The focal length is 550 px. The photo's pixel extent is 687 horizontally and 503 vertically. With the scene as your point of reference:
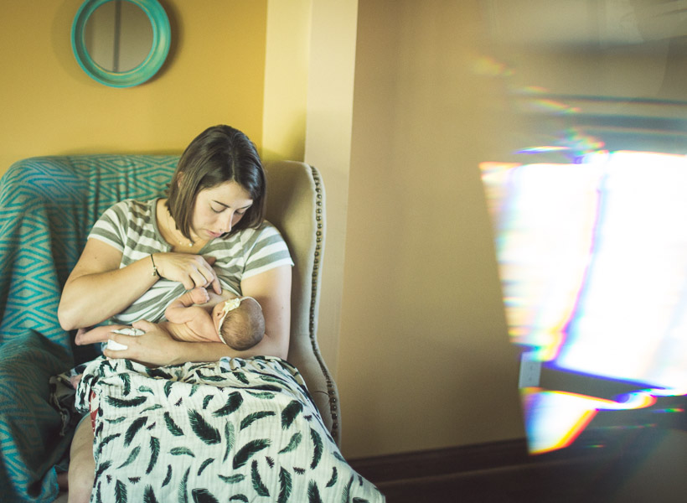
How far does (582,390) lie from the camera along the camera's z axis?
2.21m

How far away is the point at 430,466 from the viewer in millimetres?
2088

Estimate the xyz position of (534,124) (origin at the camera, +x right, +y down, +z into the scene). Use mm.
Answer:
(698, -465, 2027)

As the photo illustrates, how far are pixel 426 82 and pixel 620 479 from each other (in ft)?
5.32

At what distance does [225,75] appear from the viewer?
1850 millimetres

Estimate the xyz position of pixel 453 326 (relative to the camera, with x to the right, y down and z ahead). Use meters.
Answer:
(0.41, 0.28, 2.06)

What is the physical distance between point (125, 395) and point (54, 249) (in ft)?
1.90

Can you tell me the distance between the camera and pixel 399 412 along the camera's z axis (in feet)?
6.73

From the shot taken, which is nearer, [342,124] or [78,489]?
[78,489]

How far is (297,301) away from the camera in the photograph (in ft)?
4.97

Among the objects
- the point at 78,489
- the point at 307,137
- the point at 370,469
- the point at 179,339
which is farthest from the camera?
the point at 370,469

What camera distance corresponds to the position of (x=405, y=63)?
186cm

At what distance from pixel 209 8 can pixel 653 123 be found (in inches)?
64.9

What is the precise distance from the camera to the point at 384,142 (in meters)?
1.88

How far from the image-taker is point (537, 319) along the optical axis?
2146mm

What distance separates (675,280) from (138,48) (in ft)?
6.91

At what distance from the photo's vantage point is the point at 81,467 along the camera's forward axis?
1.05 m

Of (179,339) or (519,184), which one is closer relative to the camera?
(179,339)

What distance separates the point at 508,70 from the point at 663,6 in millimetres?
633

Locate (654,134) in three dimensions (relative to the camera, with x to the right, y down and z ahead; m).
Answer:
(1.17, -0.44, 2.08)

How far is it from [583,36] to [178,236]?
1.60 meters

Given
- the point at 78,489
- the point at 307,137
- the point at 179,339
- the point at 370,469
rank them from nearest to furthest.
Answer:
1. the point at 78,489
2. the point at 179,339
3. the point at 307,137
4. the point at 370,469
